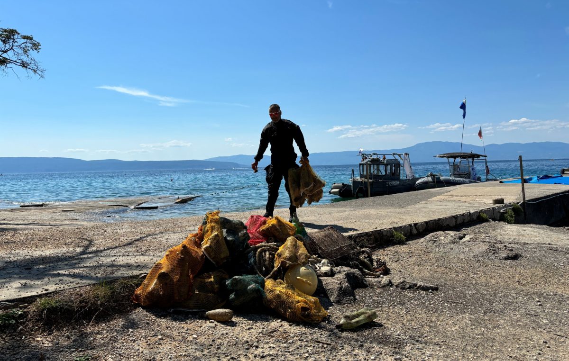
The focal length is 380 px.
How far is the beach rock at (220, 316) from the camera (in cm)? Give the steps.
Endpoints: (204, 315), (233, 315)
Physical span: about 24.9 cm
Span in the image = 233 - 204 = 29 px
Depth = focal length * physical span / span in the image = 380 * 24.9 / 29 = 326.3 cm
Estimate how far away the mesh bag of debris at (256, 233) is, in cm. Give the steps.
Endpoints: (256, 214), (256, 244)
Physical span: about 38.7 cm
Span in the image = 244 - 214 = 30 px
Depth = focal length * physical span / span in the image = 380 * 38.7 / 30 = 490.2 cm
